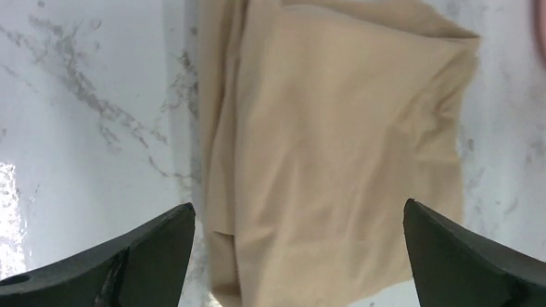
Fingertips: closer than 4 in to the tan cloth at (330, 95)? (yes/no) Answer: no
